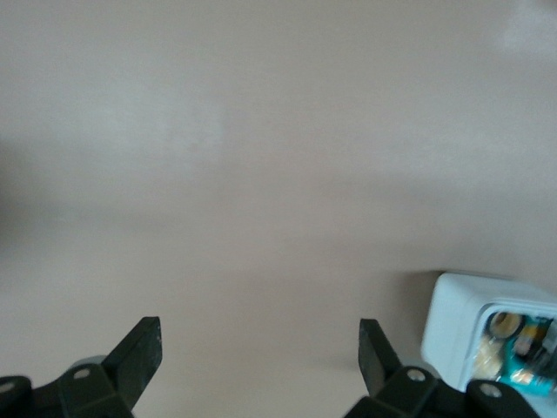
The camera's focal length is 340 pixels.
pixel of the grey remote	Grey remote not found
the bin distance from viewpoint	0.424 m
